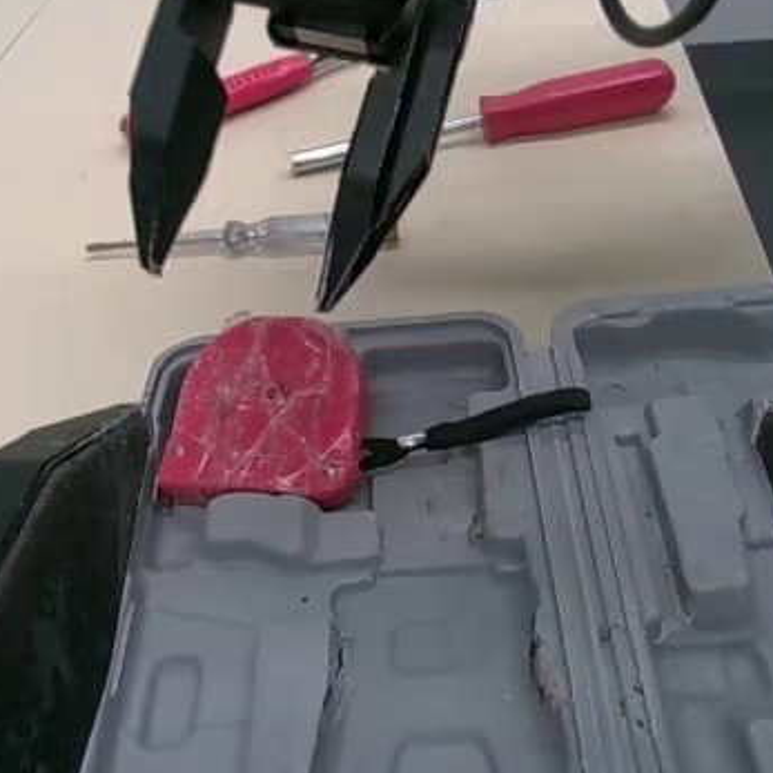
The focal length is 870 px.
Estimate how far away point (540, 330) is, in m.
0.302
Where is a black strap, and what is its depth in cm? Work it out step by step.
Pixel: (475, 424)
Opposite edges: (363, 456), (589, 397)
Size in pixels = sqrt((589 - 363)^2 + (456 - 397)^2) = 234 px
Real size ≈ 6.7 cm
Distance = focal length * real size / size in pixels = 870 * 6.7 / 234 = 24.9 cm
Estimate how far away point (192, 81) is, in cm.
19.6
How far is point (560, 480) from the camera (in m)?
0.236
